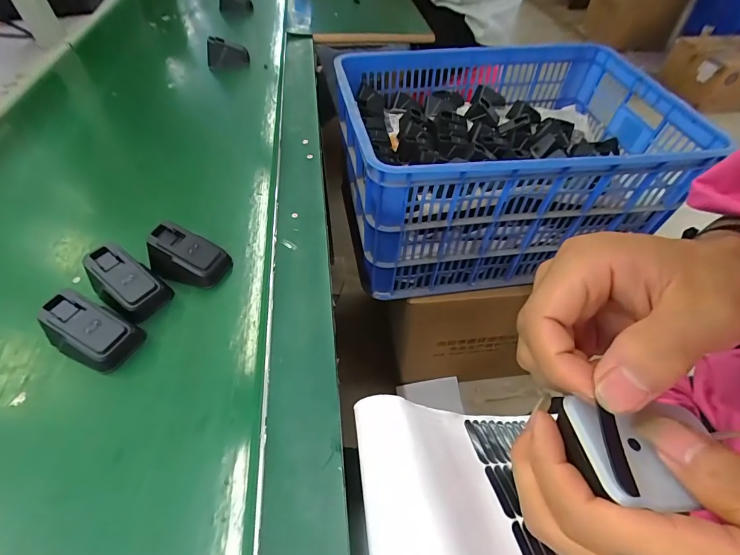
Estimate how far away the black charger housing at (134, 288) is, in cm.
33.0
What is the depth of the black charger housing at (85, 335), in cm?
29.8
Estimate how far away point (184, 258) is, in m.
0.328
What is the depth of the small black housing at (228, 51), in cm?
66.7
